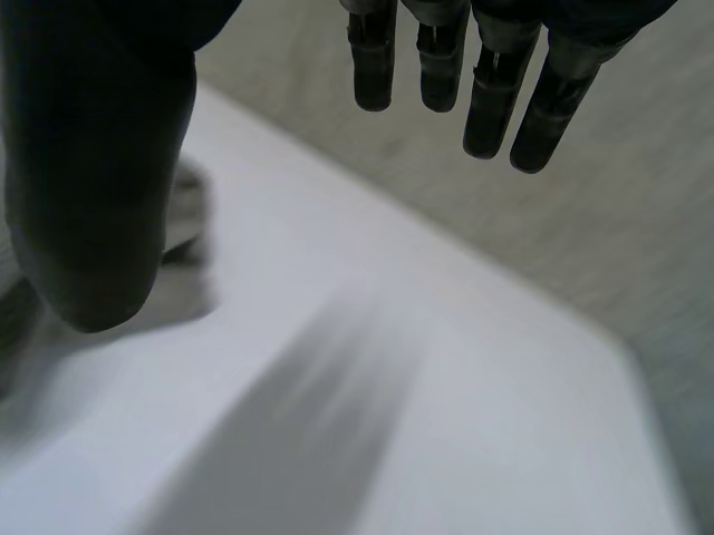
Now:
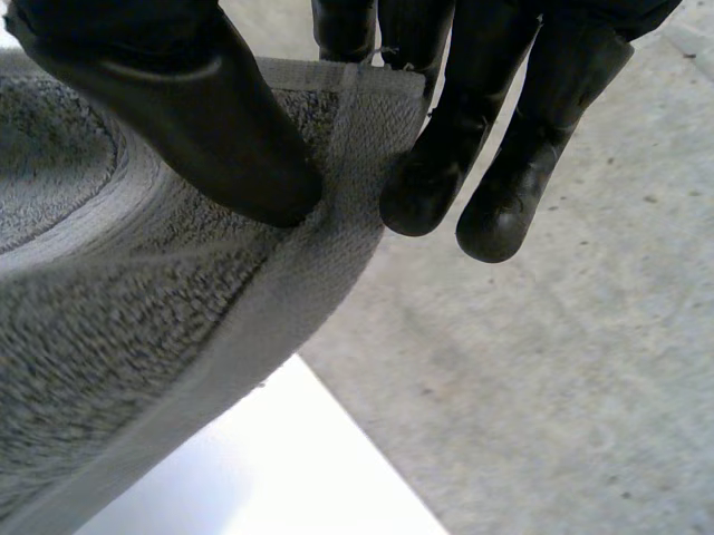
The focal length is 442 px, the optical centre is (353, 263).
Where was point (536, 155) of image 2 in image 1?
moved
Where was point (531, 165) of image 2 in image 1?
moved
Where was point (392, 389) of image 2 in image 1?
[435, 246]
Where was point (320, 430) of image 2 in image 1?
[387, 286]
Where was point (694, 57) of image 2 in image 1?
out of view
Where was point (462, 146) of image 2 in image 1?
moved
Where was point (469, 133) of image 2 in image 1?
moved
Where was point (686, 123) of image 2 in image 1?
out of view
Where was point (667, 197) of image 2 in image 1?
out of view
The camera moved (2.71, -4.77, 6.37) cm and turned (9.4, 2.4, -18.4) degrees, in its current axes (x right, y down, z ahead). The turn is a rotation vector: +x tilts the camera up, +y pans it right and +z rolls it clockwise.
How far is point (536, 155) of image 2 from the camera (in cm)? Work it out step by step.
Same point in image 1: it moved, so can't triangulate
Depth ≈ 11.3 cm
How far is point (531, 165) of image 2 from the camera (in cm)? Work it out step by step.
Same point in image 1: it moved, so can't triangulate
Depth ≈ 11.2 cm
